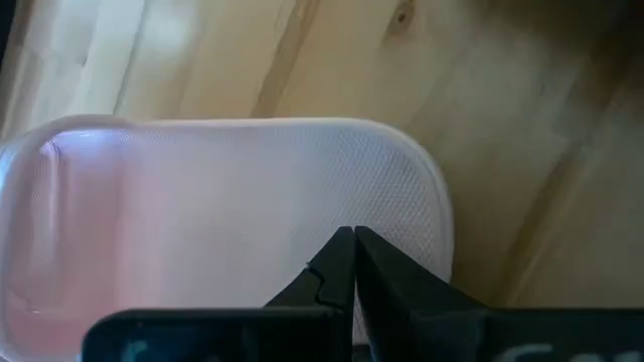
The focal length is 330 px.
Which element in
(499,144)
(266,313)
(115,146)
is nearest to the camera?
(266,313)

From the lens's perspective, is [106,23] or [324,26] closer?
[324,26]

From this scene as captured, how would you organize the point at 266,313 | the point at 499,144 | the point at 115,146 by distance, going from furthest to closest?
the point at 115,146
the point at 499,144
the point at 266,313

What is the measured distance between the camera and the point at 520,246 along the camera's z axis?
10.2 centimetres

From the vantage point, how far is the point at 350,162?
0.389ft

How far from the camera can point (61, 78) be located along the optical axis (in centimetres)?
20.0

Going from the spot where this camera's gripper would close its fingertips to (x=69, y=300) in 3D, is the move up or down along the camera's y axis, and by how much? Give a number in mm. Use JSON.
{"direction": "down", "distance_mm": 38}

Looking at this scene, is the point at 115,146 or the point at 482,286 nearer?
the point at 482,286

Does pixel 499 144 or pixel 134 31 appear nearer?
pixel 499 144

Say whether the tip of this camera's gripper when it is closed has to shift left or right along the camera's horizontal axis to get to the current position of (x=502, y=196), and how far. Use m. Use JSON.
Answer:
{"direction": "right", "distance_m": 0.047}

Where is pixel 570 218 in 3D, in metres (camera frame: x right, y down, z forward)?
(0.074, 0.010, 0.097)

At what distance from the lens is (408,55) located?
11.6cm

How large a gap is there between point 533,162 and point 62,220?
0.205 metres

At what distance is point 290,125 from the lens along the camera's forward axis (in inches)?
4.98

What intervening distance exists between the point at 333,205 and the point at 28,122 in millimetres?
228

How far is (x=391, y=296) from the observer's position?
0.213ft

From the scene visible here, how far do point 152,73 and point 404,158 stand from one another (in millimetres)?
138

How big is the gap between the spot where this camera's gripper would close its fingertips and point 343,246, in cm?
2.3

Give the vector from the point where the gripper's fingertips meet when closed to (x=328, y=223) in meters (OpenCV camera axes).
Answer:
(-0.009, -0.004, 0.013)

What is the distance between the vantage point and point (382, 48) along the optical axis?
0.392 ft

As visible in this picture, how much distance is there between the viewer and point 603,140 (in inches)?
3.70

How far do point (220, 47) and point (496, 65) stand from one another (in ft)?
0.377

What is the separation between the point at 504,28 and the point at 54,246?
0.214m

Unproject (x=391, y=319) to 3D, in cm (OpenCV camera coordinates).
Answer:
(1.4, 2.7, 6.6)

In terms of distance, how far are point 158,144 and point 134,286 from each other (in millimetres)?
71

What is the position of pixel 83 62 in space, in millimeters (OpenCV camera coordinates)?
(-143, -72, 191)

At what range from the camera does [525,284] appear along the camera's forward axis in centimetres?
10.2
